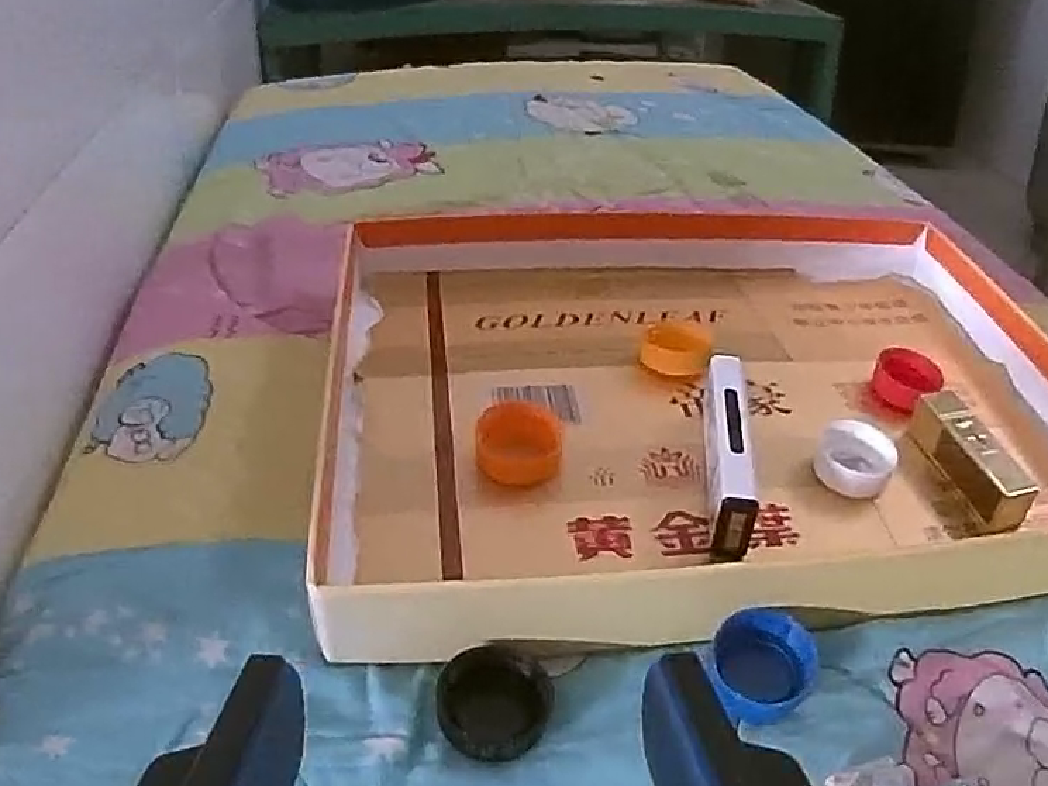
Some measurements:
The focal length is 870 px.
To nest the black bottle cap at 493,703 onto the red bottle cap at 902,376, which horizontal direction must the black bottle cap at 493,703 move as the camera sees it: right or left?
right
With view-space z negative in front of the camera, would the black bottle cap at 493,703 or the red bottle cap at 902,376 have a z of greater magnitude? Answer the red bottle cap at 902,376 or the black bottle cap at 493,703.
the red bottle cap
If the orange bottle cap at 519,443 were pushed straight away from the blue bottle cap at 761,665, which way would it move from the camera's view, right or left?
left
If the gold box at 972,457 is the target, which direction of camera turn would worsen the aim, right or left?
left
After a 90-degree counterclockwise rotation of the image, is the white bottle cap at 852,457 positioned above or below the orange bottle cap at 519,443?
above
Poking the white bottle cap at 852,457 so it moves away from the image's vertical centre line: right or left side?
left
